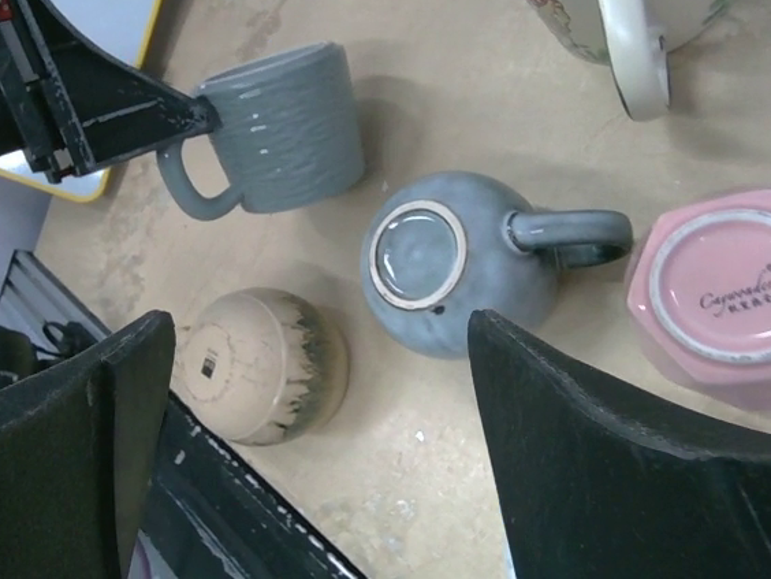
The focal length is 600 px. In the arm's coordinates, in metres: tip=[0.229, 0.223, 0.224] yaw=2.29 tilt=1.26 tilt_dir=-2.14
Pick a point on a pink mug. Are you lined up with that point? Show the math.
Pink mug: pixel (760, 277)
Going straight down, the gripper lands at: (590, 369)
Gap right in the picture ≈ 0.085 m
Gap up in the picture ≈ 0.016 m
Picture right, in the arm's axes = (cos(yaw), sin(yaw)) = (cos(2.29), sin(2.29)) = (-0.659, 0.752)
Picture up, in the arm's axes = (-sin(yaw), cos(yaw)) = (-0.752, -0.659)
Move = gap right × picture right + gap up × picture up = 0.085 × (-0.659, 0.752) + 0.016 × (-0.752, -0.659) = (-0.068, 0.053) m
Target = tip + move = (0.229, 0.223) + (-0.068, 0.053) = (0.161, 0.276) m
Length of the move = √((-0.068)² + 0.053²) = 0.086 m
Lined up (within 0.02 m)? 0.086 ≥ 0.02, so no
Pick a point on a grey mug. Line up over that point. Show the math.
Grey mug: pixel (285, 137)
Going straight down, the gripper lands at: (590, 369)
Gap right in the picture ≈ -0.126 m
Gap up in the picture ≈ 0.134 m
Picture right, in the arm's axes = (cos(yaw), sin(yaw)) = (cos(2.29), sin(2.29)) = (-0.659, 0.752)
Picture up, in the arm's axes = (-sin(yaw), cos(yaw)) = (-0.752, -0.659)
Move = gap right × picture right + gap up × picture up = -0.126 × (-0.659, 0.752) + 0.134 × (-0.752, -0.659) = (-0.018, -0.183) m
Target = tip + move = (0.229, 0.223) + (-0.018, -0.183) = (0.211, 0.040) m
Length of the move = √((-0.018)² + (-0.183)²) = 0.184 m
Already lined up (within 0.02 m)? 0.184 ≥ 0.02, so no
